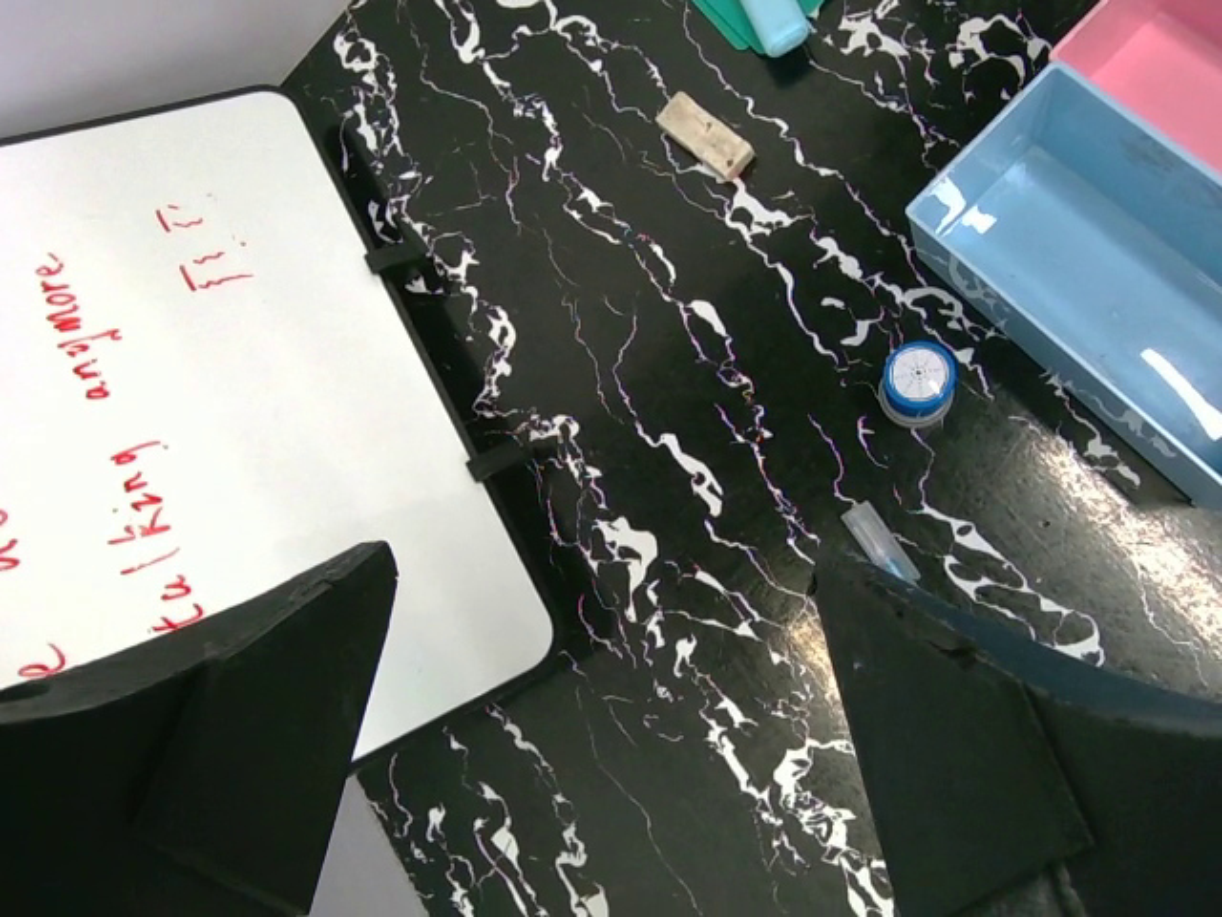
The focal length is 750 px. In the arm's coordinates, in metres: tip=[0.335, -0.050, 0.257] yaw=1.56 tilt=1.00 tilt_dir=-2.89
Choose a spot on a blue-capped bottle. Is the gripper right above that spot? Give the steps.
Blue-capped bottle: pixel (917, 379)
Going straight down, the gripper lands at: (788, 542)
Error right in the picture ≈ 0.061 m
Error up in the picture ≈ 0.068 m
Picture right, in the arm's axes = (cos(yaw), sin(yaw)) = (cos(1.56), sin(1.56)) = (0.011, 1.000)
Picture up, in the arm's axes = (-sin(yaw), cos(yaw)) = (-1.000, 0.011)
Move = error right · picture right + error up · picture up = 0.061 · (0.011, 1.000) + 0.068 · (-1.000, 0.011) = (-0.067, 0.062) m
Goal = tip + move = (0.335, -0.050) + (-0.067, 0.062) = (0.268, 0.012) m
Distance to move = √((-0.067)² + 0.062²) = 0.091 m
Lined up (within 0.02 m)? 0.091 ≥ 0.02, so no
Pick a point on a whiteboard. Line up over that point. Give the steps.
Whiteboard: pixel (174, 383)
Going straight down, the gripper lands at: (788, 542)
Error right in the picture ≈ -0.309 m
Error up in the picture ≈ 0.082 m
Picture right, in the arm's axes = (cos(yaw), sin(yaw)) = (cos(1.56), sin(1.56)) = (0.011, 1.000)
Picture up, in the arm's axes = (-sin(yaw), cos(yaw)) = (-1.000, 0.011)
Move = error right · picture right + error up · picture up = -0.309 · (0.011, 1.000) + 0.082 · (-1.000, 0.011) = (-0.085, -0.308) m
Goal = tip + move = (0.335, -0.050) + (-0.085, -0.308) = (0.250, -0.358) m
Distance to move = √((-0.085)² + (-0.308)²) = 0.320 m
Lined up before the move (within 0.02 m)? 0.320 ≥ 0.02, so no
